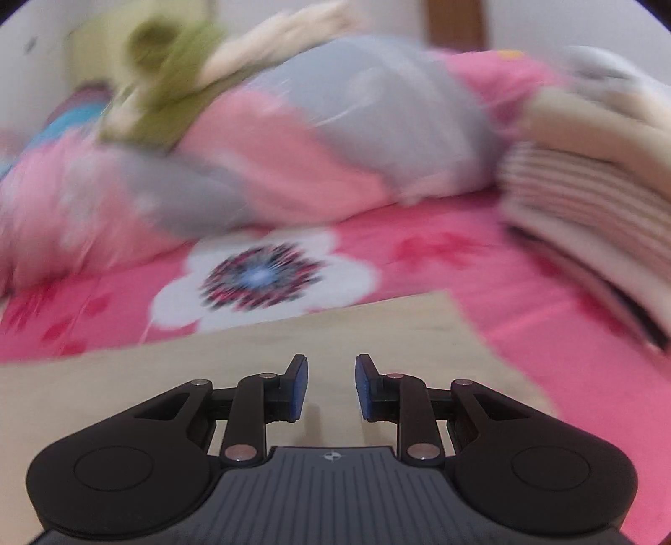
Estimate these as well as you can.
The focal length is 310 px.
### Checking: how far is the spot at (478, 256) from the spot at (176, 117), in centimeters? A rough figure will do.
They're about 40cm apart.

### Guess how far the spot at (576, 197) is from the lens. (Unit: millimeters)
Roughly 216mm from the viewpoint.

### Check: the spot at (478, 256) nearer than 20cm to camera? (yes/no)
no

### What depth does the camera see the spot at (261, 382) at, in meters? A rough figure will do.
That's 0.09m.

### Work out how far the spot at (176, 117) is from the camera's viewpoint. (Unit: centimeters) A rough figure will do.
About 31cm.

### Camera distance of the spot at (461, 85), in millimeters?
That's 354mm.

